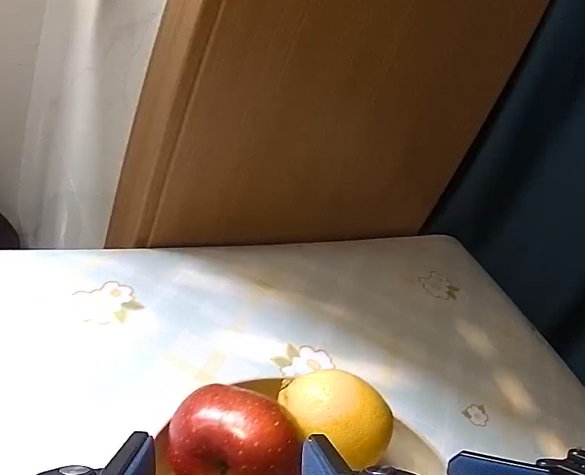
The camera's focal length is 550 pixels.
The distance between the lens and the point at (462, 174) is 22.8 in.
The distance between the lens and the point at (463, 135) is 20.7 in.
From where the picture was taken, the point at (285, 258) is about 17.9 in away.
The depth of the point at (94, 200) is 21.7 in.
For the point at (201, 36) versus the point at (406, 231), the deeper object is the point at (406, 231).
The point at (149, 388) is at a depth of 11.8 in.
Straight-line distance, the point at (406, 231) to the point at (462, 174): 3.5 in.
